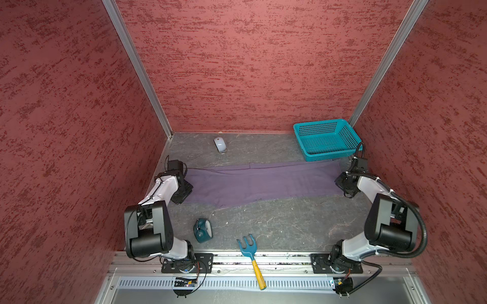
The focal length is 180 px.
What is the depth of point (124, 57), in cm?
83.3
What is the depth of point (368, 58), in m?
0.897
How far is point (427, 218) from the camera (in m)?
0.697
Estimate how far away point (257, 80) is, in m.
0.967
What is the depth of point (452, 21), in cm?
61.8
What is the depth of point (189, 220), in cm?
86.9
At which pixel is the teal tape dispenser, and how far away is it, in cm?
(203, 228), 76.8 cm
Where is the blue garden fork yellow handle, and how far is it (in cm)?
(250, 251), 76.6 cm
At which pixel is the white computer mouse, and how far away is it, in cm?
(219, 141), 107.1 cm
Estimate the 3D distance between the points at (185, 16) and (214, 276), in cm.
106.4
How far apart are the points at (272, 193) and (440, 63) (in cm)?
82.7
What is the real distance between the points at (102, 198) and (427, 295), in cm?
129.6
